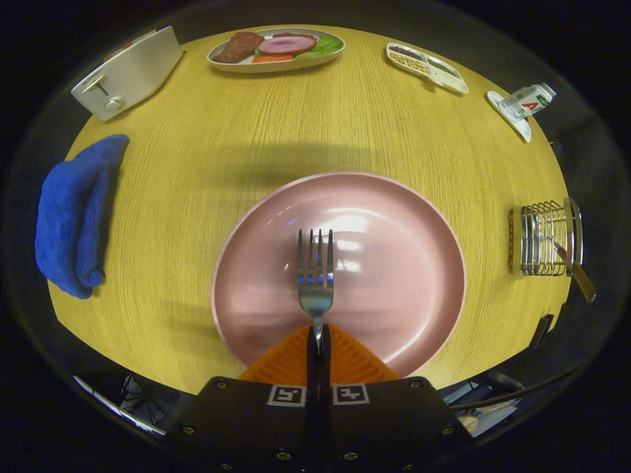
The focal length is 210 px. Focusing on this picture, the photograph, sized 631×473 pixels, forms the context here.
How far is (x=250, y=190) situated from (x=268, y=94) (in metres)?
0.152

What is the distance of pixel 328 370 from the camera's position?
0.082 meters

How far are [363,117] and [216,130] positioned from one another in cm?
15.9

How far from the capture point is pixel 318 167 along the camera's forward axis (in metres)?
0.178

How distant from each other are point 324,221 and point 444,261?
0.367 ft

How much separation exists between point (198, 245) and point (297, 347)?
122 mm

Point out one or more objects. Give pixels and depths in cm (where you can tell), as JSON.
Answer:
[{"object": "yellow wood-grain worktop", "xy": [191, 197], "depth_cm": 16.5}, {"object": "fork", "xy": [317, 272]}, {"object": "white toaster", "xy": [125, 71]}, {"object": "brown wooden handle", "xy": [577, 269]}, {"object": "small carton", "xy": [528, 100]}, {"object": "narrow divided tray", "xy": [426, 67]}]

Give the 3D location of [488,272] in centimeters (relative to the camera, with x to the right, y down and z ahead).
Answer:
(20.1, 4.8, 18.1)

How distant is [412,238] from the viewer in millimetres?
164

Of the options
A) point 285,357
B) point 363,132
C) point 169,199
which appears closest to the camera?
point 285,357

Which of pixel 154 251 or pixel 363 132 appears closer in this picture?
pixel 154 251

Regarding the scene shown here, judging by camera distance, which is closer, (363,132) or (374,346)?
(374,346)

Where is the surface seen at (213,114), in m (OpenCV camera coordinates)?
(-0.120, -0.162, 0.183)

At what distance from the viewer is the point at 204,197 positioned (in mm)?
166

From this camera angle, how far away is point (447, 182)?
18.9 centimetres

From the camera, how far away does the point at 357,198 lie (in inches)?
6.27

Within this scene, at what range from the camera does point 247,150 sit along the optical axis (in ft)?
0.580

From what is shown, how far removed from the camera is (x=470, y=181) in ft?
0.633
